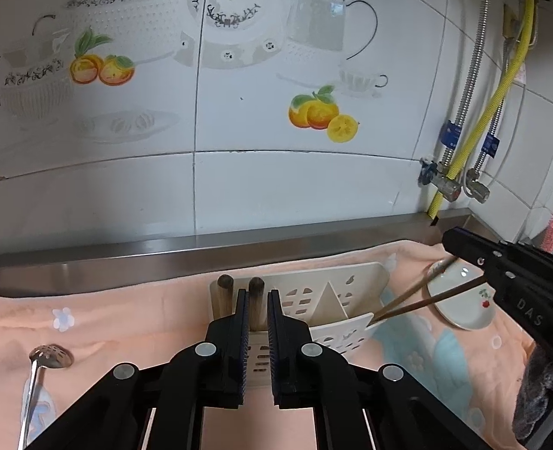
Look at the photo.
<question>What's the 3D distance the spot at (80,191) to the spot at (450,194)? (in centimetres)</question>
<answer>50.8</answer>
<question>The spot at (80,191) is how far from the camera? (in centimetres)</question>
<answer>22.7</answer>
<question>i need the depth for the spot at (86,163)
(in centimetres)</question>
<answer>21.5</answer>
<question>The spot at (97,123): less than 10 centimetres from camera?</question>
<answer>No.</answer>
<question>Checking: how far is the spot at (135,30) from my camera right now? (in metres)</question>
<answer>0.161</answer>
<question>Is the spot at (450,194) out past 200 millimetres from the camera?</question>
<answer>Yes.</answer>
